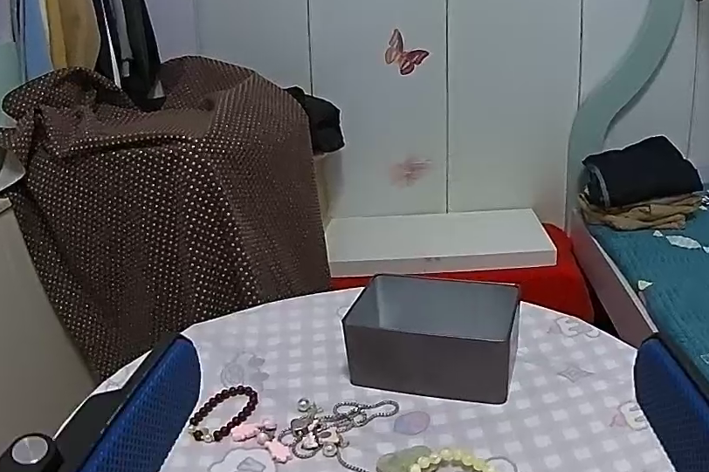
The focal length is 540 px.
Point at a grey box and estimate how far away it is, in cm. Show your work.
Position in the image: (416, 336)
Endpoints: (343, 329), (515, 345)
Size in pixels = √((515 - 343)² + (345 - 329)²) = 173 px
Real size ≈ 14.4 cm
Depth = focal length · real size / size in pixels = 540 · 14.4 / 173 = 44.9 cm
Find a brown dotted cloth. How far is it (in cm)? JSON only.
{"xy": [158, 222], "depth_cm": 84.6}
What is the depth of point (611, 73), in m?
1.520
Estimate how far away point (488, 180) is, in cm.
164.2
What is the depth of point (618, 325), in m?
1.197
